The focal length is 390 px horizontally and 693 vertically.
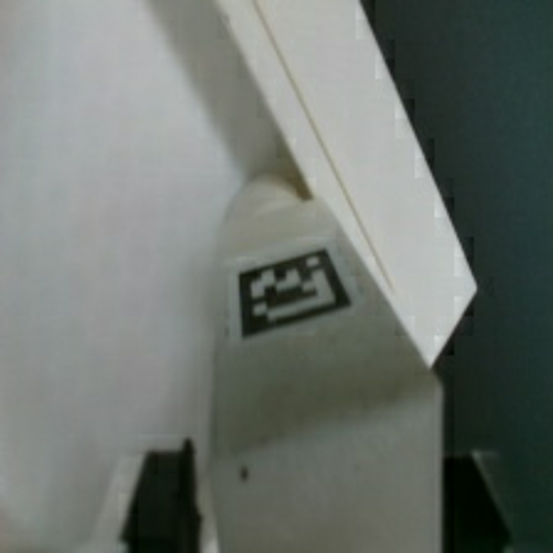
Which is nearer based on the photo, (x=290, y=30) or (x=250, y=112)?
(x=290, y=30)

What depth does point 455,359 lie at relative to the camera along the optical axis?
16.3 centimetres

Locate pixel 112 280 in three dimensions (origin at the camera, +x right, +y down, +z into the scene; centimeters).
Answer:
(-5.8, 0.2, 13.4)

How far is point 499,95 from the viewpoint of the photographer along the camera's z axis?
0.481 feet

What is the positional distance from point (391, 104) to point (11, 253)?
0.404 ft

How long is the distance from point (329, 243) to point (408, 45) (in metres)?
0.07

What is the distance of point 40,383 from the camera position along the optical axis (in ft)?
0.45

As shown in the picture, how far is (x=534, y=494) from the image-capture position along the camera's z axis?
0.18m

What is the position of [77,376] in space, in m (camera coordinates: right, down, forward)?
(-0.072, 0.021, 0.138)

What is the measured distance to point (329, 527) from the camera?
0.06m

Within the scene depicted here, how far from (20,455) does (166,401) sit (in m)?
0.05

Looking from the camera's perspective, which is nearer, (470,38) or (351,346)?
(351,346)

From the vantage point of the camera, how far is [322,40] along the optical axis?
10.5cm

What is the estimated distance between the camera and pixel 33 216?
12.7 cm

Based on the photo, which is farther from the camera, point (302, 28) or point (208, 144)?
point (208, 144)

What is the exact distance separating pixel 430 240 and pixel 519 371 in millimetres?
81

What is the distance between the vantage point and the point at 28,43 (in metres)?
0.12

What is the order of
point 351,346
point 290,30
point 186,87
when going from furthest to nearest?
point 186,87, point 290,30, point 351,346

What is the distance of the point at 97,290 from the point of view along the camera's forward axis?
134mm

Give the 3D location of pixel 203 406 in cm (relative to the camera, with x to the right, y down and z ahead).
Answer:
(-2.9, 2.8, 14.7)

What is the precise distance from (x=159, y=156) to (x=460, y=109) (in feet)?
0.36

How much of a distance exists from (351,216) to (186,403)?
0.243ft

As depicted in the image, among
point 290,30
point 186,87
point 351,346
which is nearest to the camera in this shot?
point 351,346
